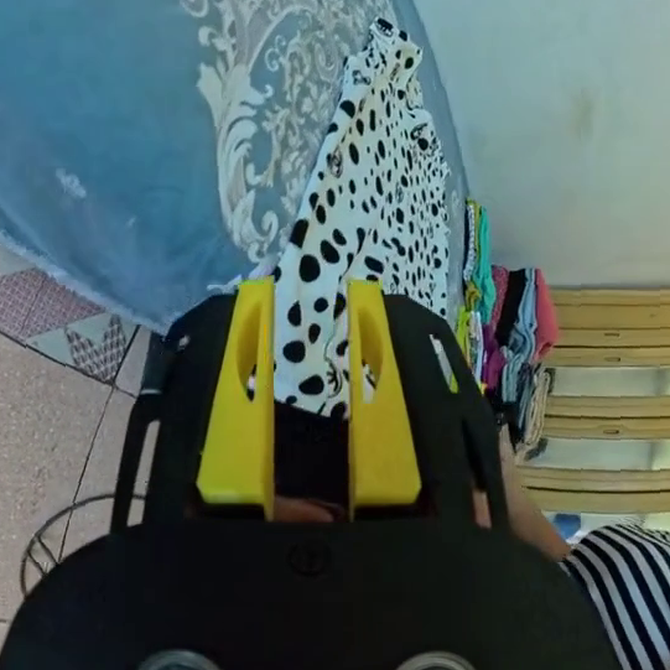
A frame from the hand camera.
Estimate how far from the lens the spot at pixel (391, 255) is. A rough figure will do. Around 42 centimetres.
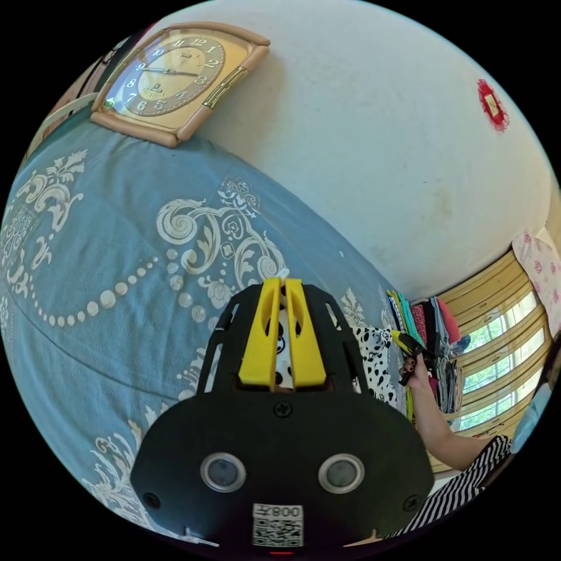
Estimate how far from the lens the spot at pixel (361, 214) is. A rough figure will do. Around 48 centimetres.
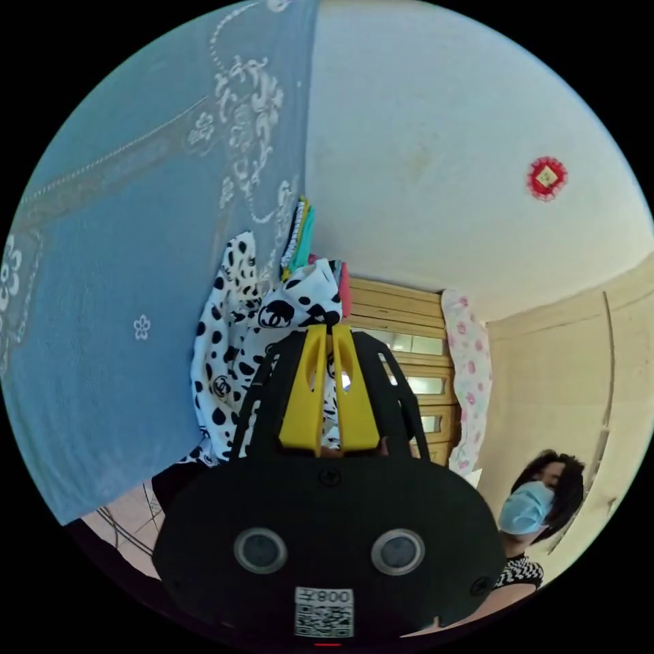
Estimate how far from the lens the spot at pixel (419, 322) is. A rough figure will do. Around 142 centimetres.
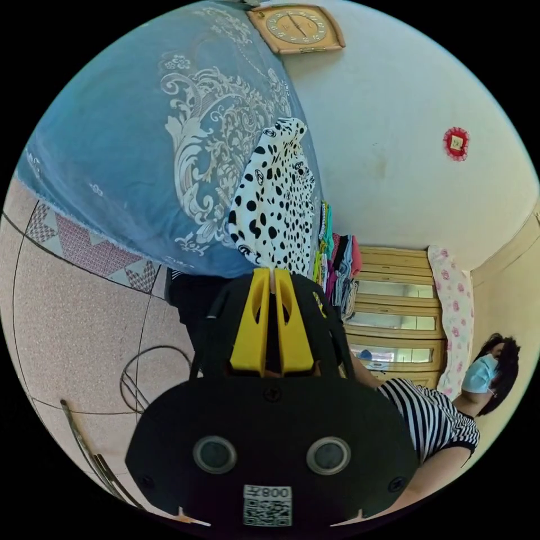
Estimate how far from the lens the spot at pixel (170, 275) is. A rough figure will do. Around 53 centimetres.
